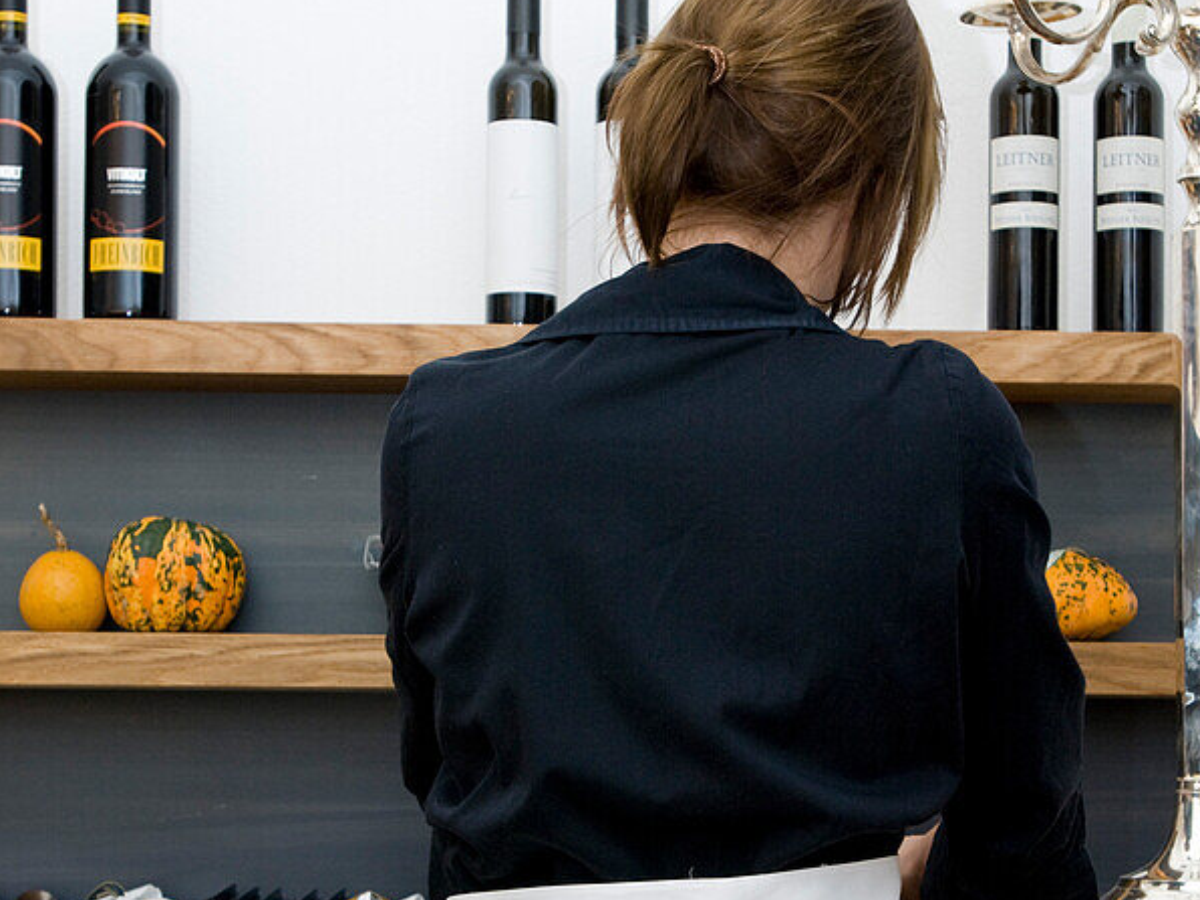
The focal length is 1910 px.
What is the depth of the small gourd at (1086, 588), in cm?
164.4
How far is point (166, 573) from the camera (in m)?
1.629
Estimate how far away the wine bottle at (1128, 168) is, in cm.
166.7
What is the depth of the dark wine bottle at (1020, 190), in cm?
166.6
